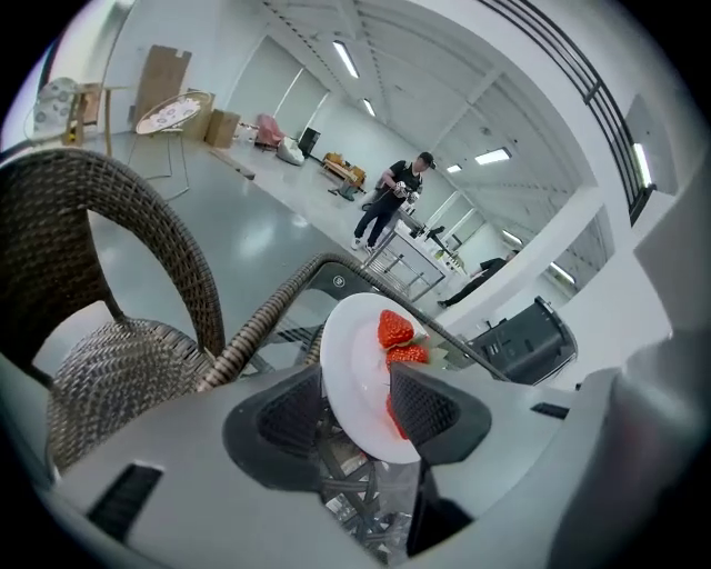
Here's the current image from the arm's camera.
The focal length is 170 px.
- Find the distance between pixel (x=439, y=185) and the camera. (Unit: meters)
- About 4.85 metres.
- Pixel (x=370, y=161) or pixel (x=307, y=211): which one is nearer the camera?
- Closer: pixel (x=307, y=211)
- How much distance lies between pixel (x=386, y=219) and pixel (x=431, y=177), point to point? (Unit: meters)
- Around 4.36 metres, point to point.
- Please report the distance between the lens and pixel (x=386, y=219). (Unit: meters)
- 2.11 metres.
- What's the range from the camera to pixel (x=270, y=253)? (Unit: meters)
- 0.97 metres.
- From this vantage point, how far off is pixel (x=422, y=246)? (Unit: meters)
- Somewhere near 1.38 metres.
